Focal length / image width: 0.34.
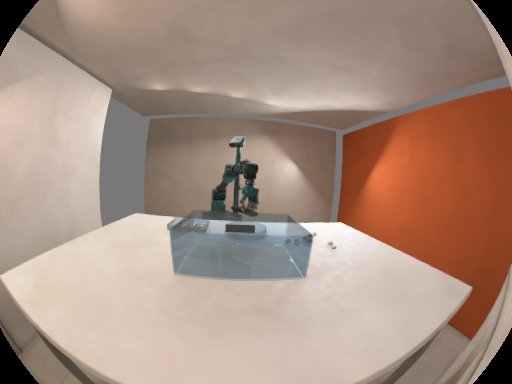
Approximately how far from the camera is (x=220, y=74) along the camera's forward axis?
1402 mm

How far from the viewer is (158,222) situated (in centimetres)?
114.1

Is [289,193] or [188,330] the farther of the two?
[289,193]

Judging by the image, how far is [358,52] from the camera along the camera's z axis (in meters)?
0.828

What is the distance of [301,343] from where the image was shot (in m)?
0.288

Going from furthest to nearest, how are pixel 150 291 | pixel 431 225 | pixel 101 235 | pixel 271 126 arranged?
pixel 271 126, pixel 431 225, pixel 101 235, pixel 150 291

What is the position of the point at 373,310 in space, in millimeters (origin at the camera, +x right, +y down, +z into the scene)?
(358, 361, 359)

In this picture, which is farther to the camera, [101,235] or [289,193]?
[289,193]

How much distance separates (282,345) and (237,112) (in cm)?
274.3

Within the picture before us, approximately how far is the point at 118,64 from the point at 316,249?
2.146 meters

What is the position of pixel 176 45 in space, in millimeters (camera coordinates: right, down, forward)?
(-601, -1108, 893)

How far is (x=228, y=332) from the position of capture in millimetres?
322

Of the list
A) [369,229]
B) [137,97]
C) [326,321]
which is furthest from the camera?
[369,229]

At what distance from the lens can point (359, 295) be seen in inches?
17.67

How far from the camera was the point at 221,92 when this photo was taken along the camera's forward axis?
180.8 centimetres

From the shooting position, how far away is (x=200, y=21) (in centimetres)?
68.3

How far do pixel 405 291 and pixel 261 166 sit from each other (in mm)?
2573

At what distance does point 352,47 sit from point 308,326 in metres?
1.541

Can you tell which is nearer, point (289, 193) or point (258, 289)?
point (258, 289)

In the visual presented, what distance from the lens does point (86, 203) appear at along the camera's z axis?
1.166 metres

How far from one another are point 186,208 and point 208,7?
2704 millimetres

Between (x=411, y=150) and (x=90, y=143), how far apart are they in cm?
352.6

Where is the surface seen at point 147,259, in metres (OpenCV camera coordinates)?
(-0.463, 0.288, 0.608)
